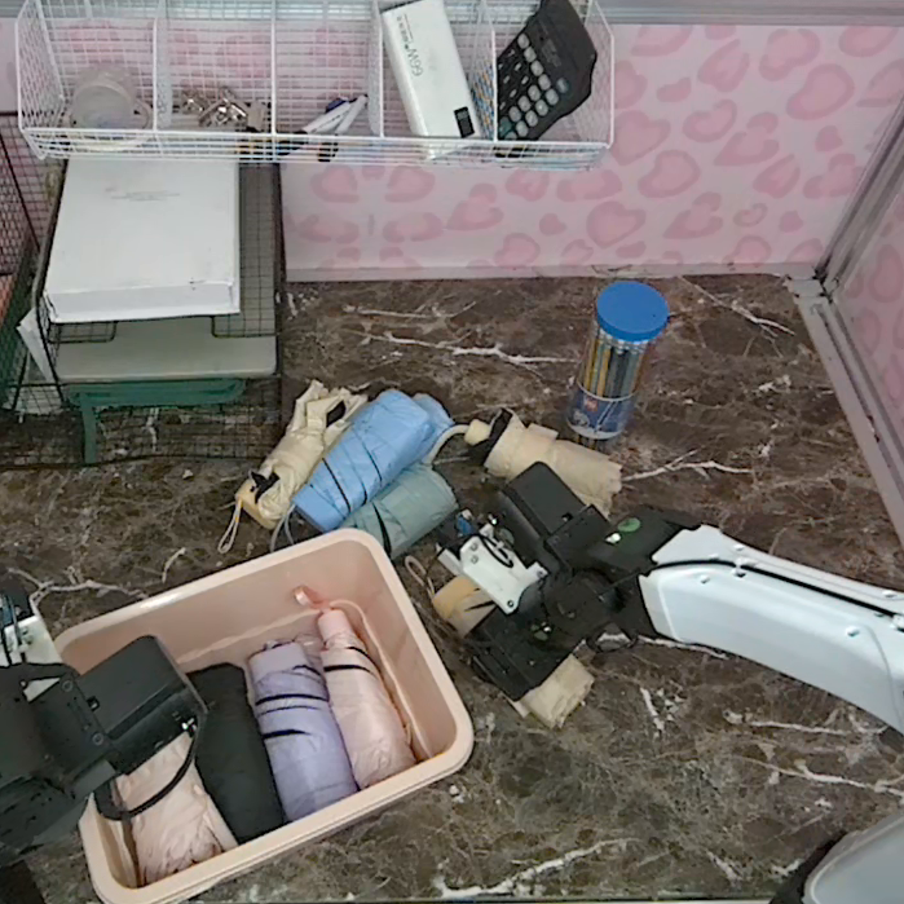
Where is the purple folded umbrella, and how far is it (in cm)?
(311, 766), 81.5 cm
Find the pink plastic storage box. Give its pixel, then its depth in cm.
(357, 573), 83.9 cm
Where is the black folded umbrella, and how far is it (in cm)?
(239, 768), 81.4 cm
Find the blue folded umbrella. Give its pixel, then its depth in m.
(391, 432), 0.992 m
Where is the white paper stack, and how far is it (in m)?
(158, 238), 0.925 m
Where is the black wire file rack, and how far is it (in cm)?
(53, 311), 90.0 cm
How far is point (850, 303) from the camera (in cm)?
125.8
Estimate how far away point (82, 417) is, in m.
0.982
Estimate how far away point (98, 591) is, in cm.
96.2
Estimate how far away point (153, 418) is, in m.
1.099
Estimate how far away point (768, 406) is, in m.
1.101
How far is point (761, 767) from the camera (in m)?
0.848
